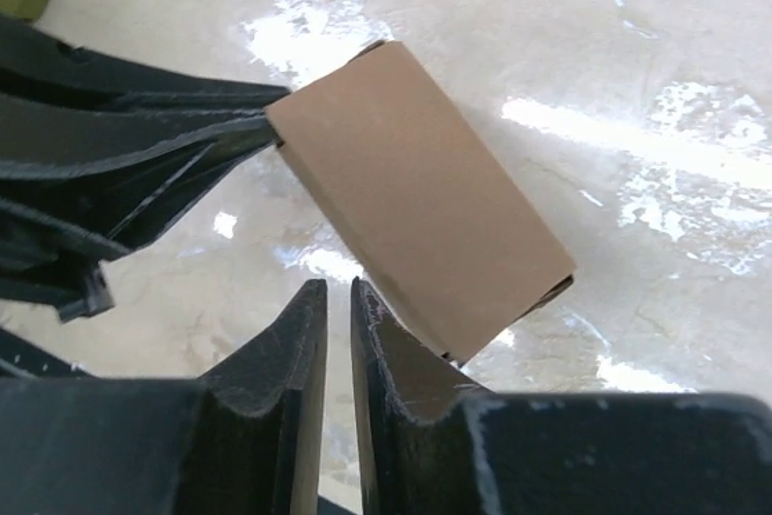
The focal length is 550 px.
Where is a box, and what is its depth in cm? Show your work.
Pixel: (448, 238)
Edges: (328, 76), (511, 323)
Span in pixels = √((511 − 328)² + (323 − 76)²) = 307 px
Actual span ≈ 10.5 cm
Distance = focal length × actual span ÷ span in pixels = 550 × 10.5 ÷ 307 = 18.8 cm
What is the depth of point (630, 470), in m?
0.030
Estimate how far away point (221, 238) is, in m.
0.353
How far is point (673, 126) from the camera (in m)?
0.262
